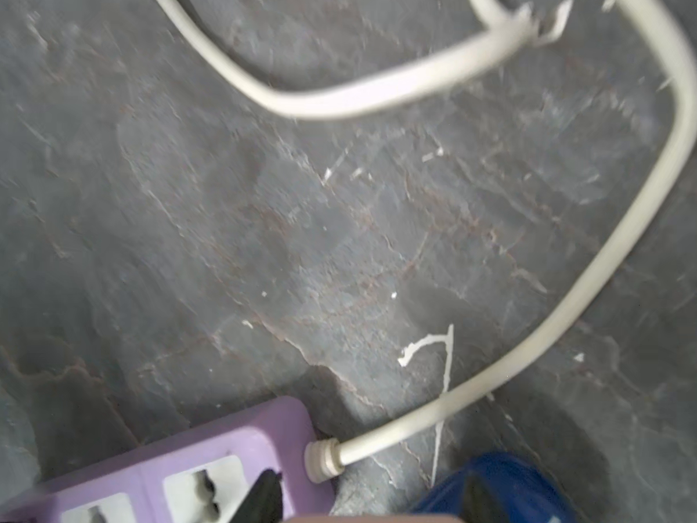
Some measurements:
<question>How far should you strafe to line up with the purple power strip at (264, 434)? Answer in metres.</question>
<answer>Maybe 0.039 metres to the left.</answer>
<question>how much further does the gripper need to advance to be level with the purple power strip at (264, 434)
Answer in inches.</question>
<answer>1.2 inches in the pointing direction.</answer>
